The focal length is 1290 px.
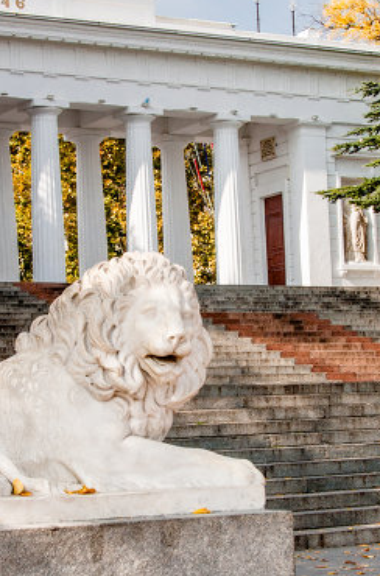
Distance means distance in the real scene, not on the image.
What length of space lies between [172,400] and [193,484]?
44cm

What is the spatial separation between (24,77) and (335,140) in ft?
38.1

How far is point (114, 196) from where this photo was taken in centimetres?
5055

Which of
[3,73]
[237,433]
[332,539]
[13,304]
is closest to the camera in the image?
[332,539]

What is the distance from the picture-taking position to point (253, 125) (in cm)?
4478

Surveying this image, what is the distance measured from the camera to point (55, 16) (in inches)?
1538

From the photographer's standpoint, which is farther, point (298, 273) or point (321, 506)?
point (298, 273)

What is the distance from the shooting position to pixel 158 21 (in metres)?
42.3

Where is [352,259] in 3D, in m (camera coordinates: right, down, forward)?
(5.68, -1.01, 44.70)

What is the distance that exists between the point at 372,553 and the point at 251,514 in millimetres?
6974

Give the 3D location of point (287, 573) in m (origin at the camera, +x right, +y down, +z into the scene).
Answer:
(0.35, 1.03, 4.64)

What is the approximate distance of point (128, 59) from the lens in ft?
133

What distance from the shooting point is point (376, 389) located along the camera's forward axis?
57.1 feet

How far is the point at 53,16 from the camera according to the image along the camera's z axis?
38980 mm

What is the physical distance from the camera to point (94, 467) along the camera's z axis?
487cm

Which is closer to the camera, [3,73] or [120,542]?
[120,542]

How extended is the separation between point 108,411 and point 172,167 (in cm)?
4135

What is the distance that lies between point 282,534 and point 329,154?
4032 centimetres

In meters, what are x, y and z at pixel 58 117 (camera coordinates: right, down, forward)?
(-4.30, -5.58, 42.23)

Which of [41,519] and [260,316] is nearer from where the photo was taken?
[41,519]

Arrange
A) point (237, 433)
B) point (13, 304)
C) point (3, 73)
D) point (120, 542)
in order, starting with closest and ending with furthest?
point (120, 542), point (237, 433), point (13, 304), point (3, 73)

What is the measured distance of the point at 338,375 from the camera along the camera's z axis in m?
20.2

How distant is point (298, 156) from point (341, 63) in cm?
349
